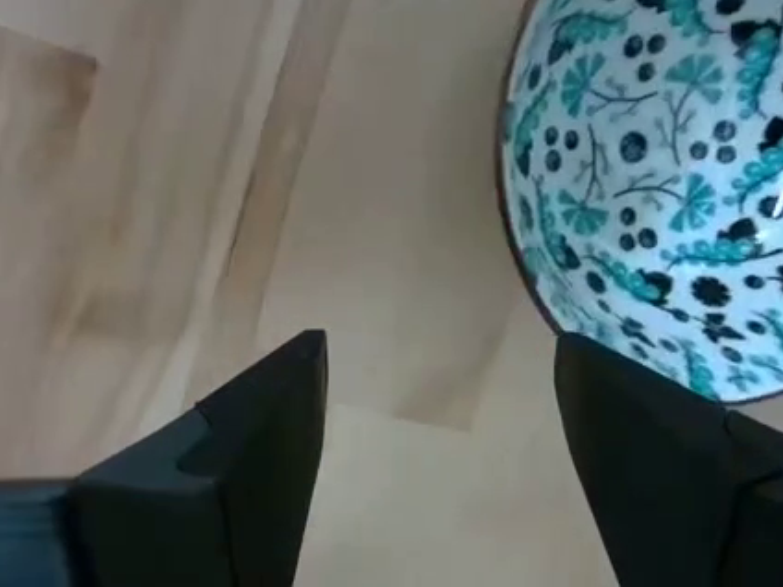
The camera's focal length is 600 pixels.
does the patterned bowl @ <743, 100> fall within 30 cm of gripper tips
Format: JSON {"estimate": true}
